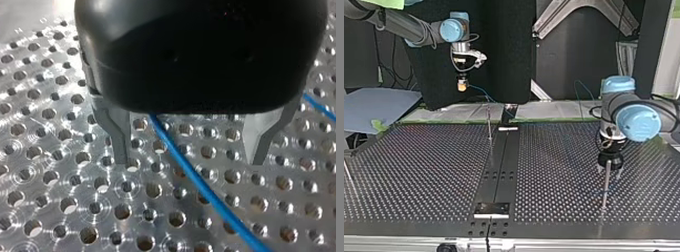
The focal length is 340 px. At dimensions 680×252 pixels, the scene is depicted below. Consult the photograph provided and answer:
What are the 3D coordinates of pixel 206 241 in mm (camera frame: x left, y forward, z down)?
(-19, 167, 58)

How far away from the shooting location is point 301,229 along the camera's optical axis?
0.173m

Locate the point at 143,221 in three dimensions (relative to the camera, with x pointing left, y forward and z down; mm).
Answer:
(13, 172, 49)

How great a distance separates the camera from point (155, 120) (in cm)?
20.7

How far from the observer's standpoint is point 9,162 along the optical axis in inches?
7.45

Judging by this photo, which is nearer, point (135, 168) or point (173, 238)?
point (173, 238)

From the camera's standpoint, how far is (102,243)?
0.165 meters

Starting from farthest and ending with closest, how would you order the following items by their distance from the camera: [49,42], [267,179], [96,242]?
[49,42] → [267,179] → [96,242]

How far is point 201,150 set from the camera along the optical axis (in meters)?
0.198

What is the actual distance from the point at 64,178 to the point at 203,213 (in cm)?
7.8

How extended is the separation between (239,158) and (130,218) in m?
0.071

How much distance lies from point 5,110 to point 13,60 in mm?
44

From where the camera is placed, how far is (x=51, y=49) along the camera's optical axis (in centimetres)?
24.3

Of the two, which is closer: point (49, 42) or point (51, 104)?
point (51, 104)

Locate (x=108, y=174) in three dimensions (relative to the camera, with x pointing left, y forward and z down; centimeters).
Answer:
(3.3, 18.7, 2.7)

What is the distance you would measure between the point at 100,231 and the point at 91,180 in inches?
1.16

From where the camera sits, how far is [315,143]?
203mm

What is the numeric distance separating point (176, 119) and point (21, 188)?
0.097 meters

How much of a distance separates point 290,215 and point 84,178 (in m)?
0.112

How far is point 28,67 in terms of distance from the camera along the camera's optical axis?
23.2 centimetres

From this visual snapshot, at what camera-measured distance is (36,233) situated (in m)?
0.167

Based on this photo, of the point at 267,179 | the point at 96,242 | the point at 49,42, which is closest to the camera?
the point at 96,242

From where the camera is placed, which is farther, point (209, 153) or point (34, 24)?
point (34, 24)
